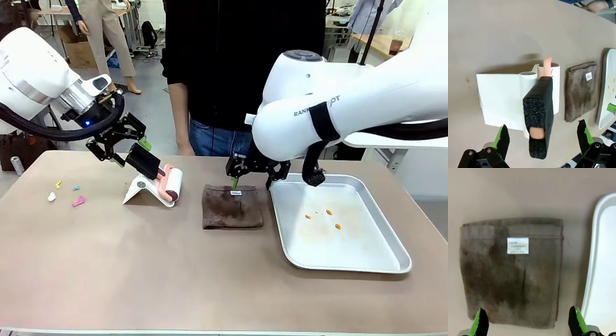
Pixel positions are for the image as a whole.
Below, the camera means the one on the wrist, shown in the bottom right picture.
Width-wise, the white label @ (x=517, y=245) comes in at 3 cm.
Seen from the camera, the white label @ (x=517, y=245) lies at a depth of 21 cm.
